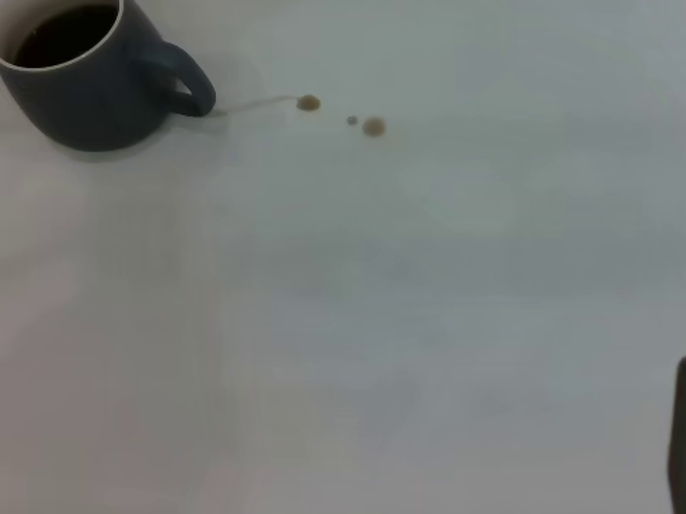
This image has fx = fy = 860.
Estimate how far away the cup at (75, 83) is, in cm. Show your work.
Actual size ~ 9.7 cm
Endpoints: (34, 124), (145, 15)
Apparent size = sqrt((145 - 34)**2 + (124 - 15)**2) = 156 px
Distance = focal length * actual size / apparent size = 860 * 9.7 / 156 = 53.5 cm
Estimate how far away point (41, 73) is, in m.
0.489
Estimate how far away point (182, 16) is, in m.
0.618
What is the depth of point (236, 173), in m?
0.552
